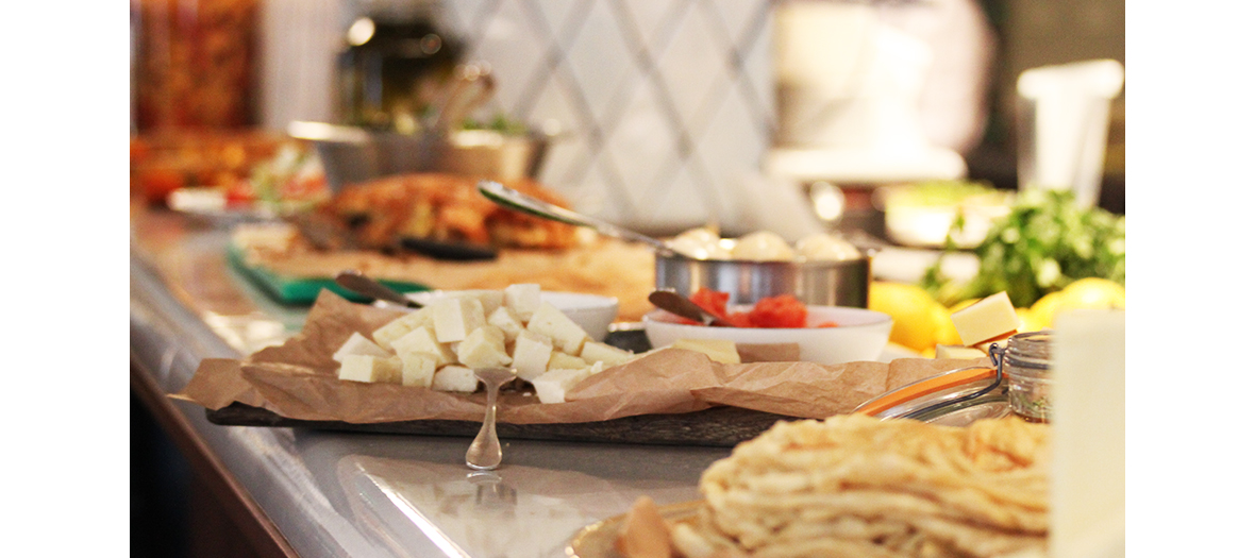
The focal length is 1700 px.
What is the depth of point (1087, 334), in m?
0.603
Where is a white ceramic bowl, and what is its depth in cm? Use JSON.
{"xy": [809, 341], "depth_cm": 99.6}
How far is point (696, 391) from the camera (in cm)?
89.3
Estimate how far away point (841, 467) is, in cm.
67.4
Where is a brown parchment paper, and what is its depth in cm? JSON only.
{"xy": [592, 398], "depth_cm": 89.8}
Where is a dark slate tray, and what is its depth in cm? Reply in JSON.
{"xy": [592, 433], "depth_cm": 91.2}
